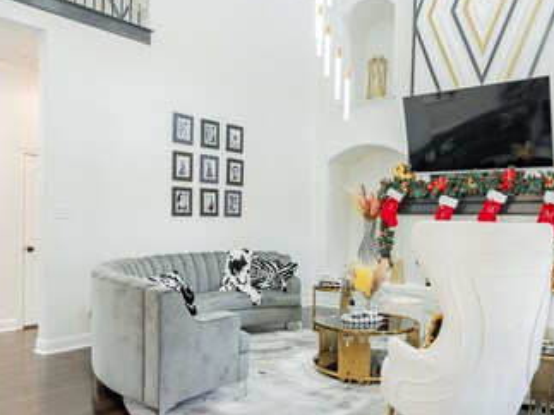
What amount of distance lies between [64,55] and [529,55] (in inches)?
202

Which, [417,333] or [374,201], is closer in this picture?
[417,333]

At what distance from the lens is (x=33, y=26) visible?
16.4ft

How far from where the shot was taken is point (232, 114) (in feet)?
23.1

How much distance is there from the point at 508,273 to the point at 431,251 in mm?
366

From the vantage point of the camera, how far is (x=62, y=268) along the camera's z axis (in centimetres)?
516

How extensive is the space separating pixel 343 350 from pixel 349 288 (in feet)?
3.30

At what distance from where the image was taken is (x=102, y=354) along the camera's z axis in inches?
144

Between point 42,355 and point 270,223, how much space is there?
143 inches

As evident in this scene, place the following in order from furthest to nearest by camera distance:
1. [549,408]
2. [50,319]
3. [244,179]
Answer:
[244,179]
[50,319]
[549,408]

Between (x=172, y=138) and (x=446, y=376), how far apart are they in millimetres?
4563

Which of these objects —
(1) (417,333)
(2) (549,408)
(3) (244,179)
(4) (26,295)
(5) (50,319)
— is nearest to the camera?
(2) (549,408)

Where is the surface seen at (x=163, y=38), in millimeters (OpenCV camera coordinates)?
(-1317, -1961, 6179)

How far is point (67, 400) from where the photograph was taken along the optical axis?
3648 millimetres

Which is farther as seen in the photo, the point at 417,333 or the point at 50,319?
the point at 50,319

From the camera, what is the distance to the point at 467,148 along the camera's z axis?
6.32 metres

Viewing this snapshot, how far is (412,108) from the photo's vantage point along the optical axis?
6764 millimetres

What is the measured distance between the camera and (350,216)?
840 centimetres

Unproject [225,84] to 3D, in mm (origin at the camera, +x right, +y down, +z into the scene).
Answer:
(-674, -1609, 6949)

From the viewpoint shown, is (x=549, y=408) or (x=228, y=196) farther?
(x=228, y=196)

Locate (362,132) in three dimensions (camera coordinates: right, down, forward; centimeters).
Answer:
(127, -108, 763)

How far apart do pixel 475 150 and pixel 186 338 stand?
14.7 ft

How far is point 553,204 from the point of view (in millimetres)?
5316
